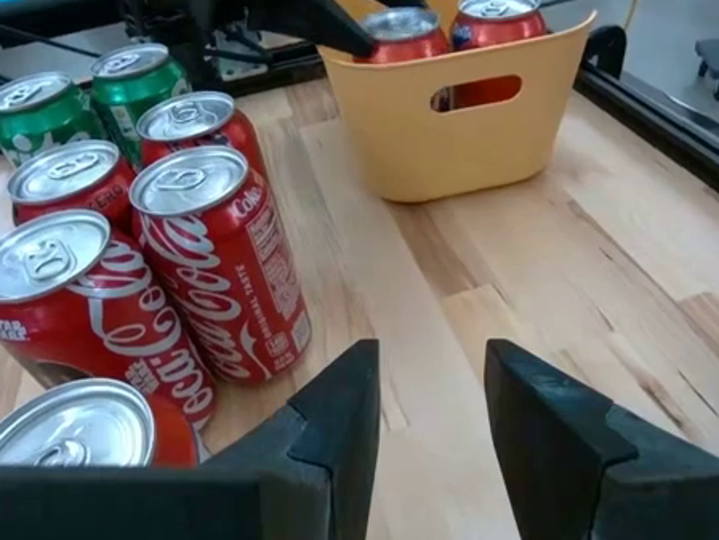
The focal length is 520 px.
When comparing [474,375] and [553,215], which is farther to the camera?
[553,215]

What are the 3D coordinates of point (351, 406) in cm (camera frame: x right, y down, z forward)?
(-0.1, 2.0, 7.5)

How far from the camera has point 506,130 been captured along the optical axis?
1.179ft

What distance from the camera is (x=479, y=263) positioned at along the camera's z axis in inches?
13.75

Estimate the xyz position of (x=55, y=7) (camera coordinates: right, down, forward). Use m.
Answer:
(-0.433, -0.374, 0.755)

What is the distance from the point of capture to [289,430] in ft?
0.219

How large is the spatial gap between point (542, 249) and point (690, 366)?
11.7cm

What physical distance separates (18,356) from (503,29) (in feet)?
1.051

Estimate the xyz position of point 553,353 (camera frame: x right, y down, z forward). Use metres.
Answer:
(0.111, 0.048, 0.291)

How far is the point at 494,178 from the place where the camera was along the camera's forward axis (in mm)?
392

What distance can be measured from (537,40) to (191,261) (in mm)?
241

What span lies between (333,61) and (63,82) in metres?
0.182

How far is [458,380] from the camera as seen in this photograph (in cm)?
28.7

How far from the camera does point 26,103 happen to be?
335 mm

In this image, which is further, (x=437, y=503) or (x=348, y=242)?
(x=348, y=242)

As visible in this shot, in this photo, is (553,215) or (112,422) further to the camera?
(553,215)

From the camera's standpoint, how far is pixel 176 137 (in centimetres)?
27.2

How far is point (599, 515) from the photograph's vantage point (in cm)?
6.3

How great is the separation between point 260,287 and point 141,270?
55 mm

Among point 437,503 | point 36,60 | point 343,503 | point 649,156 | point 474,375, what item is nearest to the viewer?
point 343,503

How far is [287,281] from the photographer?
0.274 metres

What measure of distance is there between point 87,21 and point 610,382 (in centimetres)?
84.7

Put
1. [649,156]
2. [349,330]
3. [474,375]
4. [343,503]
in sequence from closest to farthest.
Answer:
1. [343,503]
2. [474,375]
3. [349,330]
4. [649,156]
